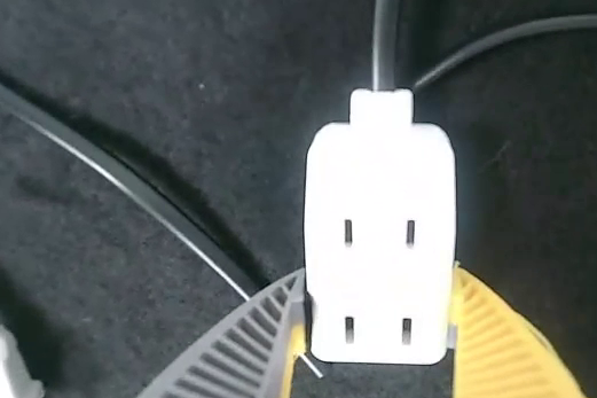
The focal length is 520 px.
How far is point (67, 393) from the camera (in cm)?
14.0
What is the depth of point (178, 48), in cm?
11.3
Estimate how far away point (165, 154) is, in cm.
11.9
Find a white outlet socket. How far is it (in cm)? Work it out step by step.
Pixel: (381, 243)
Edge pixels: (379, 92), (379, 363)
Apparent span = 363 - 92 = 271 px
Physical span ≈ 5.4 cm
Depth = focal length * physical span / apparent span = 520 * 5.4 / 271 = 10.4 cm
